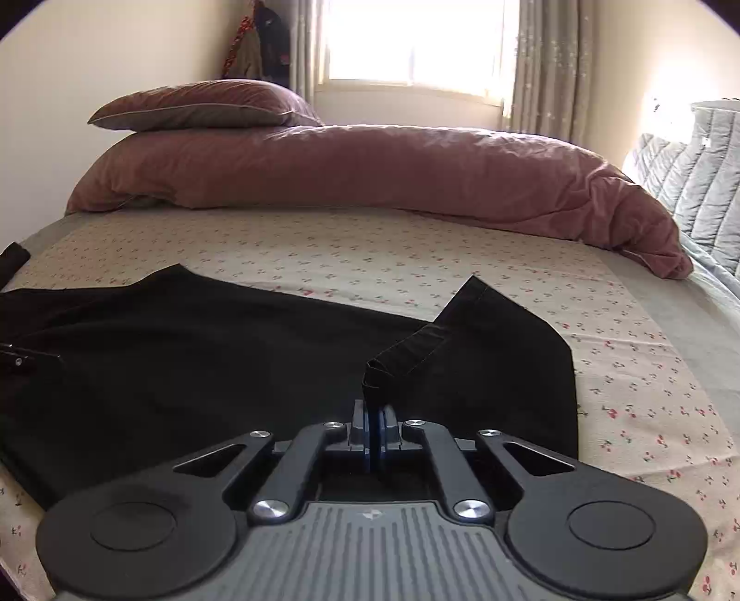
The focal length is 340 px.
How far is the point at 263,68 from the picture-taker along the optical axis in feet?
5.947

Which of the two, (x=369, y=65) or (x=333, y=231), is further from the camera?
(x=369, y=65)

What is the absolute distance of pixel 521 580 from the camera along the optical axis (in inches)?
1.51

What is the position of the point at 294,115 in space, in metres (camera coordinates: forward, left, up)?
(0.711, 0.199, 0.514)

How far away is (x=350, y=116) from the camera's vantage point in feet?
7.051

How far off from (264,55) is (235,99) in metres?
1.850

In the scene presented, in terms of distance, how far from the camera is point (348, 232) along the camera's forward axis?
1.853 ft

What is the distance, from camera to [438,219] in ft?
2.192

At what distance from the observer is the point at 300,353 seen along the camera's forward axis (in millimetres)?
291

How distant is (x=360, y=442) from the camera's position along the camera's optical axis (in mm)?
97

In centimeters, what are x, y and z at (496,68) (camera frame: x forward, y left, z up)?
(181.0, -84.6, 181.3)

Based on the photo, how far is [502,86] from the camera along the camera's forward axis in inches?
72.41

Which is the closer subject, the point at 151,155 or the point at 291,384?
the point at 291,384

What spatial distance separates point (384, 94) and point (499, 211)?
200.2 cm

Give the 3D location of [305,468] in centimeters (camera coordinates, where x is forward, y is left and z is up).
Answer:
(7.0, 1.5, -3.1)

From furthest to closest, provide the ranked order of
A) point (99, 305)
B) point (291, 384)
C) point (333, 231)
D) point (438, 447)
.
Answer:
point (333, 231) > point (99, 305) > point (291, 384) > point (438, 447)

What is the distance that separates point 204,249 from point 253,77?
2158 millimetres

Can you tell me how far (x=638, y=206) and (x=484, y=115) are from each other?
1.862 meters

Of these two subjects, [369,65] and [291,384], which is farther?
[369,65]

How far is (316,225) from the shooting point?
593mm

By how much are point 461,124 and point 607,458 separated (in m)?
2.436

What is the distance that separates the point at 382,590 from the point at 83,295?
50.5 cm

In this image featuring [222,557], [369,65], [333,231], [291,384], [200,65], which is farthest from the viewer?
[369,65]
